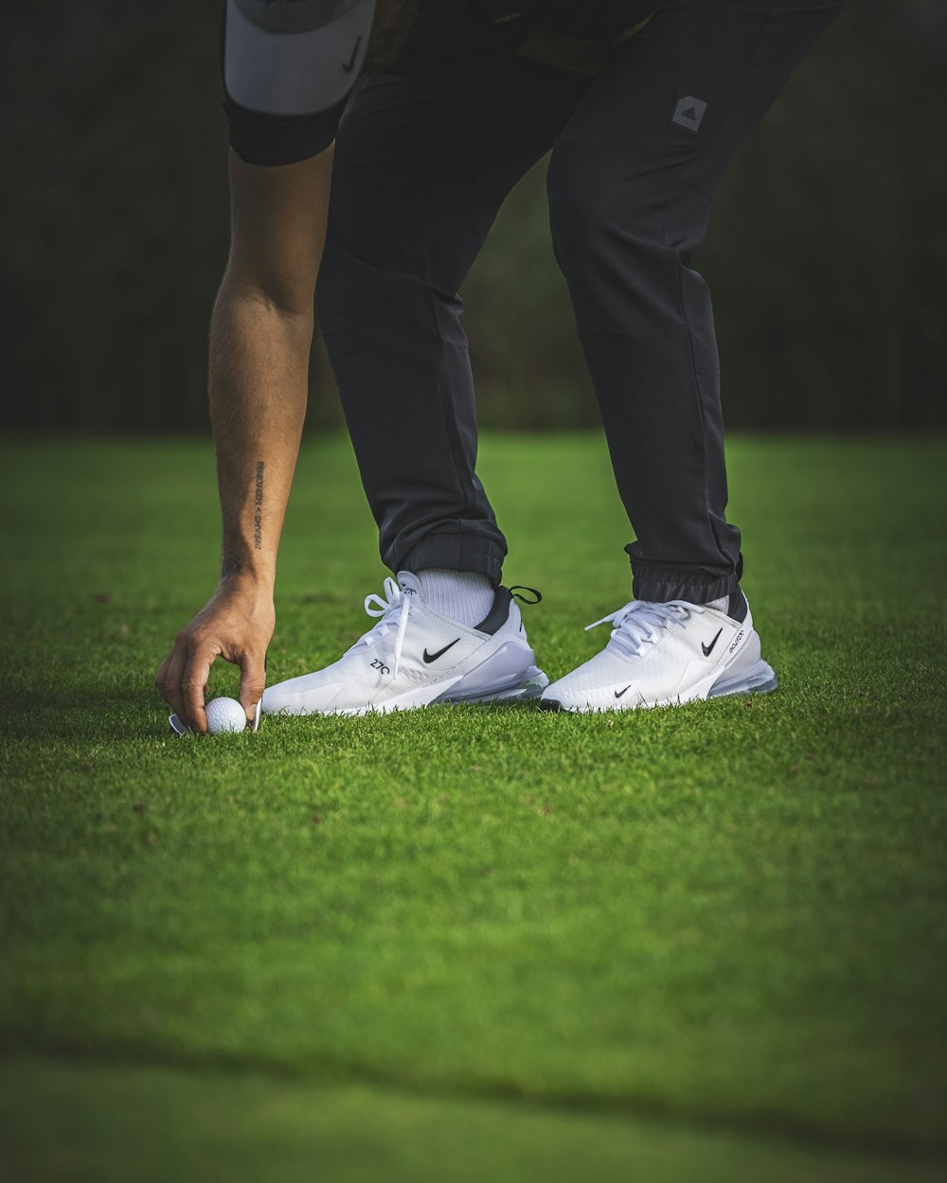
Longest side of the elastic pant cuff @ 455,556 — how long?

around 0.4 ft

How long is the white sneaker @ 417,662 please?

around 0.9 ft

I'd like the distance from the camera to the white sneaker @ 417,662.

around 7.3 ft

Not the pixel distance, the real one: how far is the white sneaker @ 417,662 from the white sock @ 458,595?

around 0.3 ft

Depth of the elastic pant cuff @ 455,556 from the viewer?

around 7.4 ft

